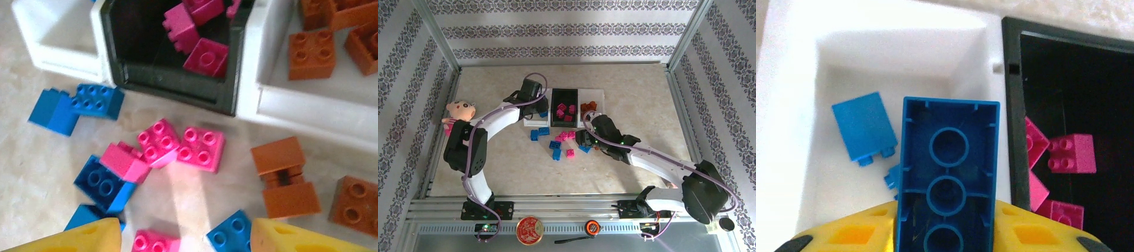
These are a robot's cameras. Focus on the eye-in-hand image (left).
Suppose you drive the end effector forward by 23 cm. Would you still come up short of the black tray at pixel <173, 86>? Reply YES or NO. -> NO
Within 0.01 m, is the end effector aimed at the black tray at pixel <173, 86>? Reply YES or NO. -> NO
